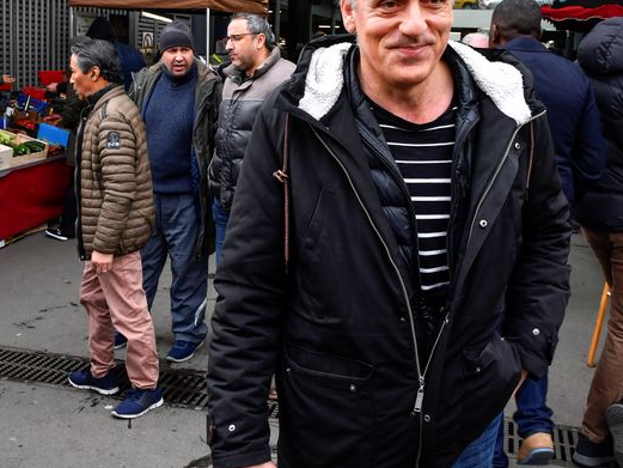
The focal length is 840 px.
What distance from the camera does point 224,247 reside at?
1.96m

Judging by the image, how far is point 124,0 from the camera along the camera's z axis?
31.0 ft

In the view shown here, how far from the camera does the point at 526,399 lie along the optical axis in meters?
3.73

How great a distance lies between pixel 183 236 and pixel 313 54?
339 cm

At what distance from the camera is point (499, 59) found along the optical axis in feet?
7.21

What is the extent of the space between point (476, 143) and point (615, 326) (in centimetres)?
246

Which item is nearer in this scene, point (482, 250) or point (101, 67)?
point (482, 250)

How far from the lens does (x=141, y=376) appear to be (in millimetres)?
4533

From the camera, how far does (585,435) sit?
4.13m

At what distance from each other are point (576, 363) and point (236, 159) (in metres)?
2.63

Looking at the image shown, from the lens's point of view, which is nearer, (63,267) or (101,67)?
(101,67)

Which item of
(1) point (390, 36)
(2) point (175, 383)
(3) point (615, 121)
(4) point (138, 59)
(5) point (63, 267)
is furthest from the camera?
(4) point (138, 59)

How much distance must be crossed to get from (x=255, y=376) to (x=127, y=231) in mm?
2653

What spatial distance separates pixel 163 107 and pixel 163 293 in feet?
6.64

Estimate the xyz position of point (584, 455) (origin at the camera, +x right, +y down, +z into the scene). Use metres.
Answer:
(1.32, 1.07, 4.13)

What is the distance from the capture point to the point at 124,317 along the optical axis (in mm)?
4478

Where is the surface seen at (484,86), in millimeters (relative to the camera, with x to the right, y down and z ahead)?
(417, -354, 2020)

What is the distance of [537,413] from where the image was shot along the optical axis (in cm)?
375

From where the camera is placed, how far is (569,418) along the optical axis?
4705 millimetres

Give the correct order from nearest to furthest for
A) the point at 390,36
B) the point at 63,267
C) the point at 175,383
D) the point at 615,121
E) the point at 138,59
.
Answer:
the point at 390,36, the point at 615,121, the point at 175,383, the point at 63,267, the point at 138,59

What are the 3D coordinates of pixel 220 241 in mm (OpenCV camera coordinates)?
(-566, 44, 5215)

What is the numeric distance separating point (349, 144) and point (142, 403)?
3087mm

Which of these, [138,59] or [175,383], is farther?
[138,59]
